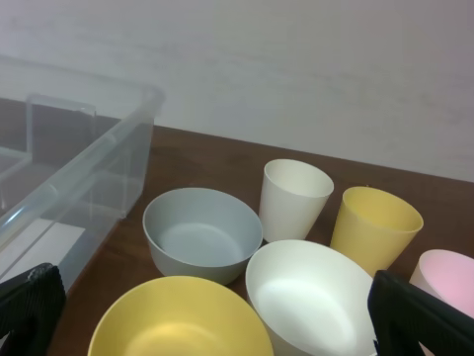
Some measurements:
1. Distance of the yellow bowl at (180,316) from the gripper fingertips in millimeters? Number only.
187
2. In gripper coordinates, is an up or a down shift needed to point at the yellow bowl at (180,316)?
down
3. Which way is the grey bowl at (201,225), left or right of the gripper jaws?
left
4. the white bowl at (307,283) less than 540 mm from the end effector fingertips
yes
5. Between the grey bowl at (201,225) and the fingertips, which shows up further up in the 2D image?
the grey bowl at (201,225)
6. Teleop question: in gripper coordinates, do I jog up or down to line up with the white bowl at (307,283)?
down
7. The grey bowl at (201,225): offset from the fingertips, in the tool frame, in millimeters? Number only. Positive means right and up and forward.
(-13, -140, 250)
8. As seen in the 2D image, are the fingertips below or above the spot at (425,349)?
above
